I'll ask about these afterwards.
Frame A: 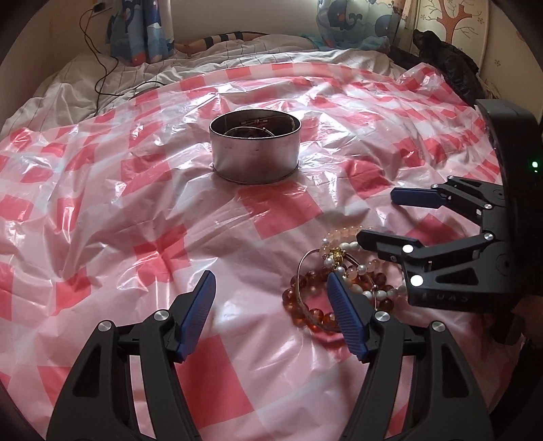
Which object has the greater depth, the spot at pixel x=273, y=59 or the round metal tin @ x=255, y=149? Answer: The spot at pixel x=273, y=59.
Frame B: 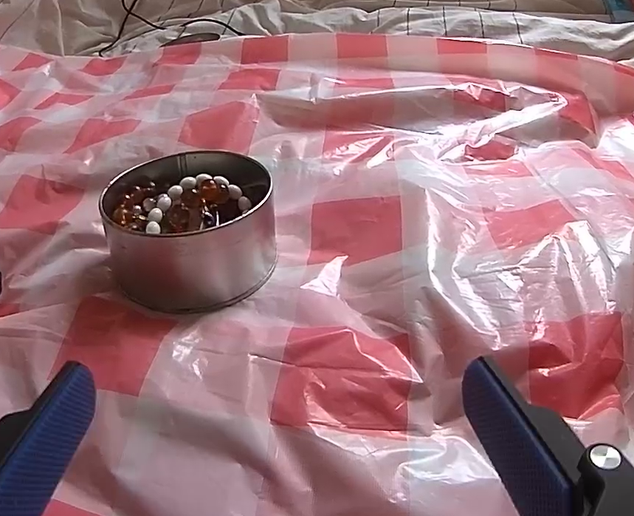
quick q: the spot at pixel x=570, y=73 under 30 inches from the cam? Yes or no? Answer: Yes.
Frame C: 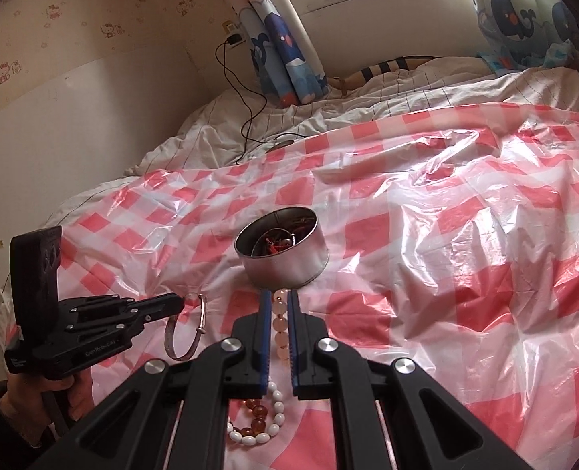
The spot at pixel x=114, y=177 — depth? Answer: 27.4 inches.
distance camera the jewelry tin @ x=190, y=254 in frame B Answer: 8.3 inches.
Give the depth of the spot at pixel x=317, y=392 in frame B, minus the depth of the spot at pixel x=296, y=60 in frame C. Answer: -20.6 inches.
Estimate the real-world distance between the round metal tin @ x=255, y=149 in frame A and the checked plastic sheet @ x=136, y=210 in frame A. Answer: 4.9 inches.
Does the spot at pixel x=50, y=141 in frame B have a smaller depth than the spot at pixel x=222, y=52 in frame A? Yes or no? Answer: Yes.
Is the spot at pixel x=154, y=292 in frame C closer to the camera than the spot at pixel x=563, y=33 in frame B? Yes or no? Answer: Yes.
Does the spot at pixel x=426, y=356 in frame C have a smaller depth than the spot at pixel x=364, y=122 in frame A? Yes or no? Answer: Yes.
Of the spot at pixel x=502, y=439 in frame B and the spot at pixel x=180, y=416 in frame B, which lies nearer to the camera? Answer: The spot at pixel x=502, y=439 in frame B.
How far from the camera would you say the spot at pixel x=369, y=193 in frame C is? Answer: 12.8 inches.
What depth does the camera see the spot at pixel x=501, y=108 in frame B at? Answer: 15.7 inches.
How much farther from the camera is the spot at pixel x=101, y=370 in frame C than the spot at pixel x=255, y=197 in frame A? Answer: 1.8 inches.
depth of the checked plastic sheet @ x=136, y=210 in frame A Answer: 6.6 inches.
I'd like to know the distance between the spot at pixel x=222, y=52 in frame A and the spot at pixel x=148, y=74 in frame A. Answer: 11.1 inches.
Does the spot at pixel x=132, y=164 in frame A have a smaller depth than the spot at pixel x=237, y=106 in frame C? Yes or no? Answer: Yes.
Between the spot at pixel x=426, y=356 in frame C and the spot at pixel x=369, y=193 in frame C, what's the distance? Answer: 9.2 inches.
